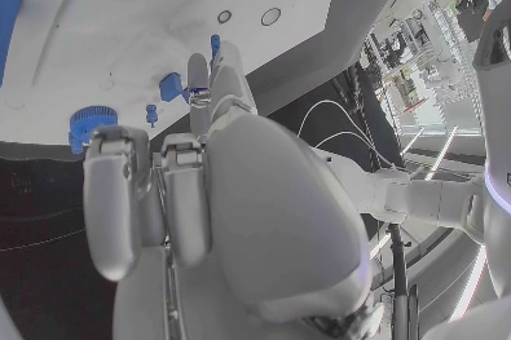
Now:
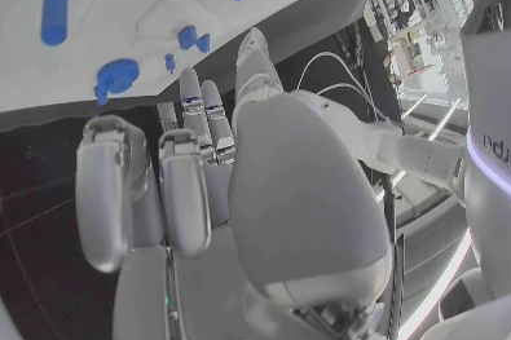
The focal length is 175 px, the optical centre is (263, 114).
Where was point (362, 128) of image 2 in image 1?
[368, 179]
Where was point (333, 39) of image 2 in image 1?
[330, 85]
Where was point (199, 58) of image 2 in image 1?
[186, 111]
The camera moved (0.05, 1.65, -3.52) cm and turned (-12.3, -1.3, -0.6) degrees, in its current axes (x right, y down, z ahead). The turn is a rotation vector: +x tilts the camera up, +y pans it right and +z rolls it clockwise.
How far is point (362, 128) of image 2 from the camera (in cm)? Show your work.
Match in image 1: (368, 179)
Lens distortion: too large to triangulate
Depth ≈ 39.7 cm
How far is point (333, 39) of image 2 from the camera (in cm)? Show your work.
Match in image 1: (330, 85)
Lens distortion: too large to triangulate
Depth ≈ 77.2 cm
